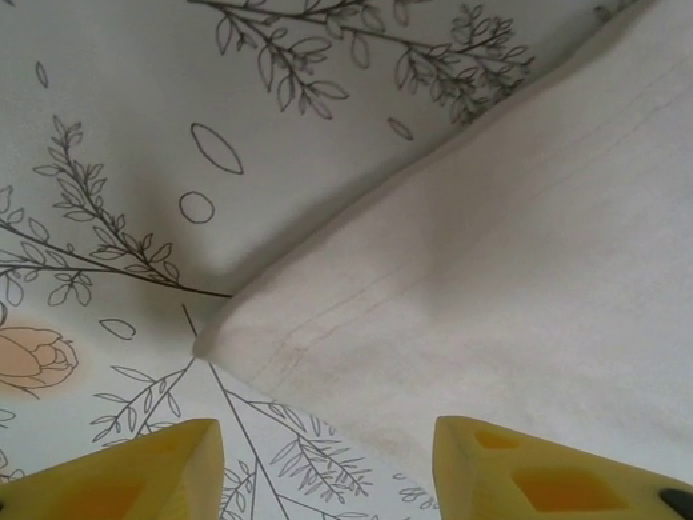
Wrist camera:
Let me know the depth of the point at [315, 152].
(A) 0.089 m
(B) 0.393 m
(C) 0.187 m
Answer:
A
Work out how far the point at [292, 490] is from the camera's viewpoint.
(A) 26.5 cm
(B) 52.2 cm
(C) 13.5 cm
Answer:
C
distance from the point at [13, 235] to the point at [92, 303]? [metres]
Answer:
0.018 m
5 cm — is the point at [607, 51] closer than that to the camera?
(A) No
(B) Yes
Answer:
A
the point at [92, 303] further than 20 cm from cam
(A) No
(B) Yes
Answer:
A
